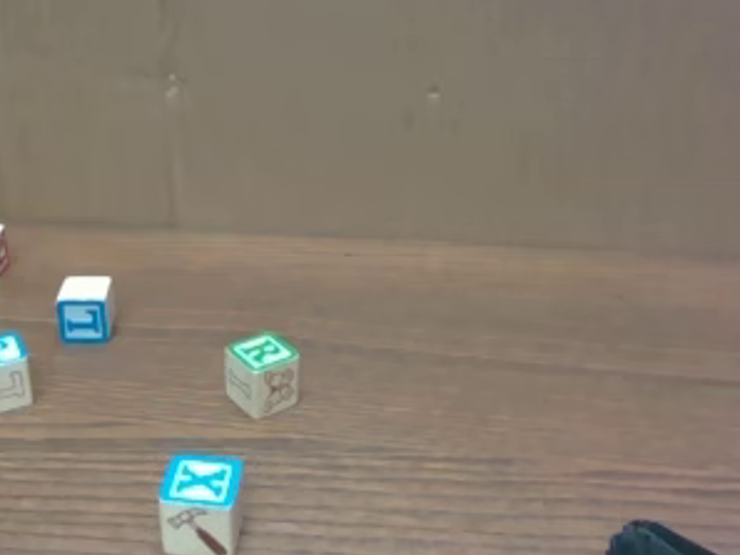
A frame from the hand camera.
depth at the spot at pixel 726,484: 40.6 cm
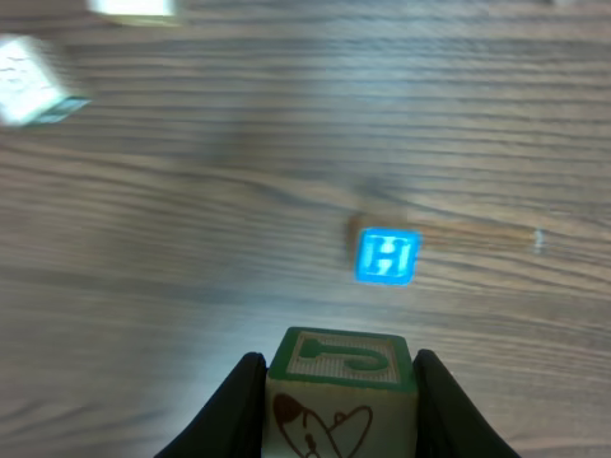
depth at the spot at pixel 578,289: 25.9 cm
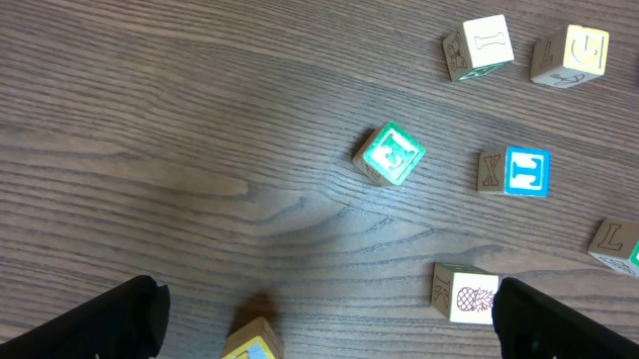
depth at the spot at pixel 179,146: 21.9 cm
